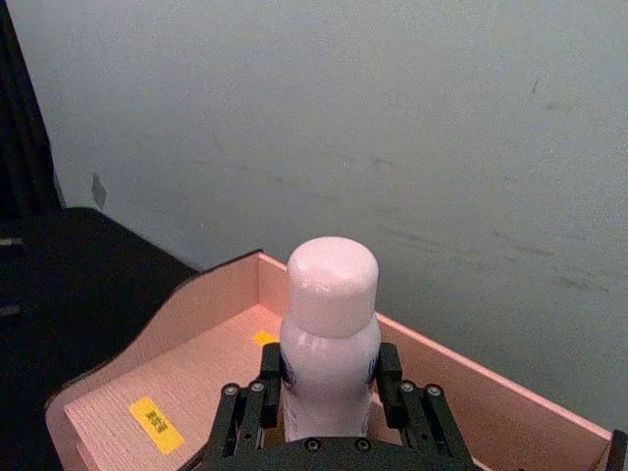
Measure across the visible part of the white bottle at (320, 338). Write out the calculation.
Physical size ~ 3.8 cm
Edge pixels: (280, 340), (380, 336)
Apparent size = sqrt((380 - 280)**2 + (340 - 336)**2) = 100 px
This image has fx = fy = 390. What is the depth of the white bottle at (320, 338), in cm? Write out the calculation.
Depth = focal length * physical size / apparent size = 390 * 3.8 / 100 = 14.8 cm
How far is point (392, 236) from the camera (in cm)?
34.5
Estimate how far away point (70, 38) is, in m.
0.621
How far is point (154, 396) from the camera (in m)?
0.267
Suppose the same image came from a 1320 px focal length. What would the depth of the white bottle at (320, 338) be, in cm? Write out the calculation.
Depth = focal length * physical size / apparent size = 1320 * 3.8 / 100 = 50.2 cm
